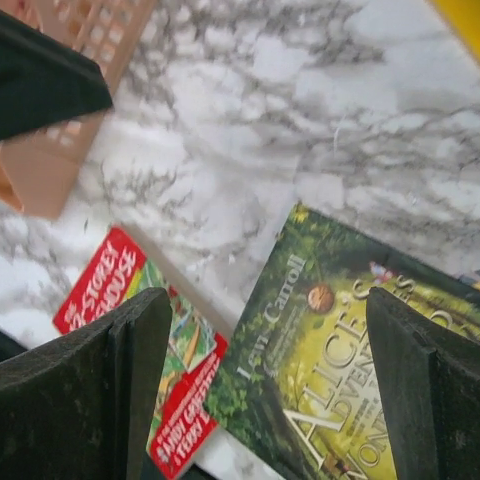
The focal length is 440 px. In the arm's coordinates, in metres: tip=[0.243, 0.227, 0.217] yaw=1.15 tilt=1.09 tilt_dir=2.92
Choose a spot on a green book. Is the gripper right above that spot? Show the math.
Green book: at (292, 399)
Where the gripper would land: (341, 306)
Error right in the picture: about -0.033 m
Error up in the picture: about -0.053 m
Picture right, in the arm's axes = (cos(yaw), sin(yaw)) = (cos(1.15), sin(1.15)) = (0.408, 0.913)
Picture up, in the arm's axes = (-sin(yaw), cos(yaw)) = (-0.913, 0.408)
Move = error right * picture right + error up * picture up = -0.033 * (0.408, 0.913) + (-0.053) * (-0.913, 0.408) = (0.035, -0.052) m
Target = tip + move = (0.243, 0.227) + (0.035, -0.052) = (0.278, 0.175) m
Length of the move = sqrt(0.035^2 + (-0.052)^2) = 0.063 m
Lined up (within 0.02 m)? 0.063 >= 0.02, so no
